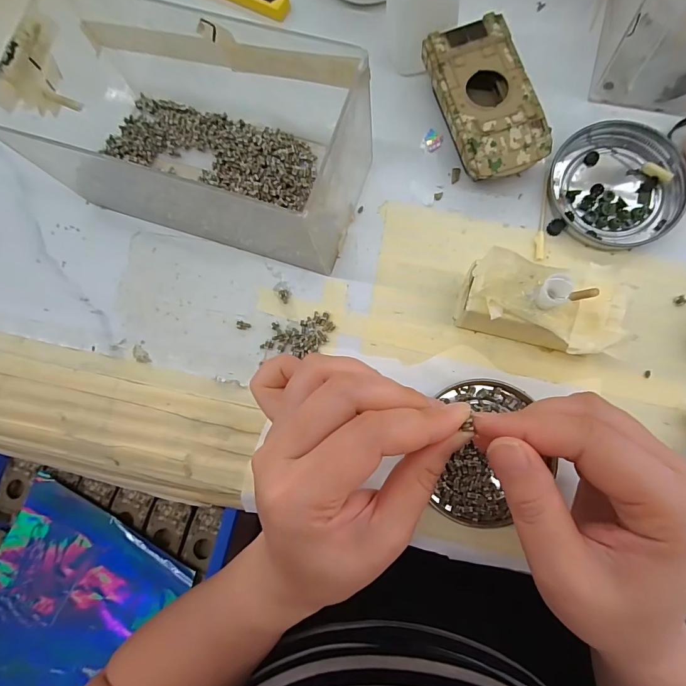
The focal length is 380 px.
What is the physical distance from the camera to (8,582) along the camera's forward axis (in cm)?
51.5

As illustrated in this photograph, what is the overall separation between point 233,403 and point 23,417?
0.13m

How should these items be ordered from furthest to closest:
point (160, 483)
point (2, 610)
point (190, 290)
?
point (2, 610) → point (190, 290) → point (160, 483)

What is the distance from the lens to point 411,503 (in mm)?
152

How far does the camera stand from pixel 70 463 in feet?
0.82

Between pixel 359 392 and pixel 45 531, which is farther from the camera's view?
pixel 45 531

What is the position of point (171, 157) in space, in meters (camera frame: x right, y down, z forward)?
(-0.112, -0.121, 0.281)

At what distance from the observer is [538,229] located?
23.5cm

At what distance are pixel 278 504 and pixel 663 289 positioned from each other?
0.25 meters

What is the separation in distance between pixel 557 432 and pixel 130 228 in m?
0.28

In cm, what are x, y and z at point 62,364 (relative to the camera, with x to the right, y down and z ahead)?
(-17.3, 1.6, 25.5)

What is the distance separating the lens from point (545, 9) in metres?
0.27

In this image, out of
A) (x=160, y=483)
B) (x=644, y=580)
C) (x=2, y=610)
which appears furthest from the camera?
(x=2, y=610)

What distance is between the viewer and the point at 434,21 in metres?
0.25

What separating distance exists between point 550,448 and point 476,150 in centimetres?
17.8

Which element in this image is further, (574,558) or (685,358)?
(685,358)

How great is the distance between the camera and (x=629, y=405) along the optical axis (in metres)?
0.20

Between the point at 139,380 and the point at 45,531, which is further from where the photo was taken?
the point at 45,531

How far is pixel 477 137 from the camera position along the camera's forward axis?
0.23 m

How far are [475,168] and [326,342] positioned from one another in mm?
134

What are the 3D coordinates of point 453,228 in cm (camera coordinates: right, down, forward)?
(7.1, -7.1, 24.5)

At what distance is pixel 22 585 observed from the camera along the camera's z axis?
1.667 feet

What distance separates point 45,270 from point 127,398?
11.0 centimetres
